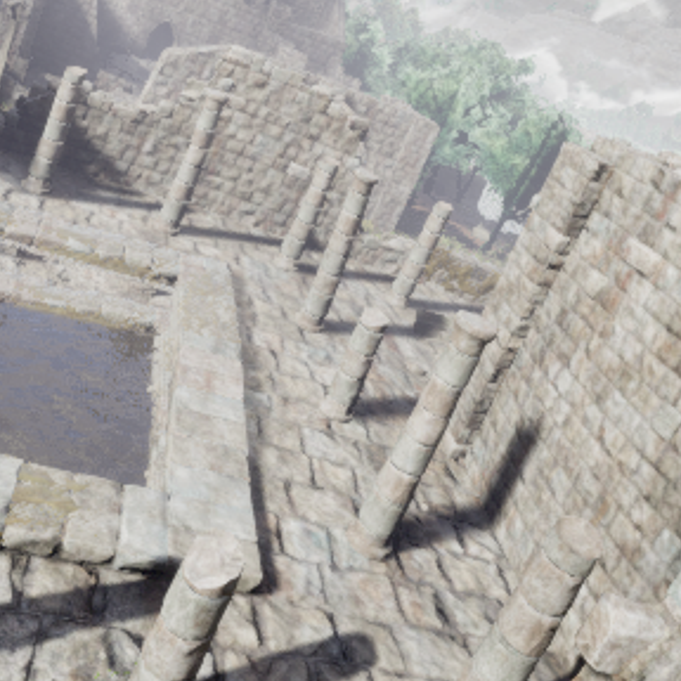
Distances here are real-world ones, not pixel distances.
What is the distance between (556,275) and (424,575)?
5.72 meters

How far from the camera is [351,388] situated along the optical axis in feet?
48.9

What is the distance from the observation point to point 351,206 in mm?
16869

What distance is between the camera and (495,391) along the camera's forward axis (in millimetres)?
15213

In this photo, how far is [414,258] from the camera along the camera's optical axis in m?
21.8

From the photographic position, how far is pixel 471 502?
14815mm

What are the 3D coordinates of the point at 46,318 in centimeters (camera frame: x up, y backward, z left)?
(52, -1443, 560)

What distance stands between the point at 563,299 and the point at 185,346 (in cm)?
699

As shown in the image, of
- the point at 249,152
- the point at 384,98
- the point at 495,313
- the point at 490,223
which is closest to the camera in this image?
the point at 495,313

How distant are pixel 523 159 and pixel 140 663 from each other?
118 ft

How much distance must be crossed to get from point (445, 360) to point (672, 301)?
141 inches

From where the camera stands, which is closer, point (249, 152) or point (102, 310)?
point (102, 310)

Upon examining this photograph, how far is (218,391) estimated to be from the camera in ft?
44.5

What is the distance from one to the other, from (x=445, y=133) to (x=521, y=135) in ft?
23.7

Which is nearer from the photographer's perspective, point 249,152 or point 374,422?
point 374,422

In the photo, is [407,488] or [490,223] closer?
[407,488]

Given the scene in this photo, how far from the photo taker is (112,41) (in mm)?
47723

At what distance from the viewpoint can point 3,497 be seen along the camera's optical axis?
9454 millimetres

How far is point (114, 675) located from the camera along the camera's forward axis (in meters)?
8.65

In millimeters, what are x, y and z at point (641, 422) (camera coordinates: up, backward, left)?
(-1079, -11584, -4405)

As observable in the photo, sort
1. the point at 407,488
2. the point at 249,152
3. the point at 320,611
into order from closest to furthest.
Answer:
the point at 320,611
the point at 407,488
the point at 249,152

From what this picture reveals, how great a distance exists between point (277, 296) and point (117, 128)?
7.06 meters

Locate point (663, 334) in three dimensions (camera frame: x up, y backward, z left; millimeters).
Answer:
(182, -11523, -4789)
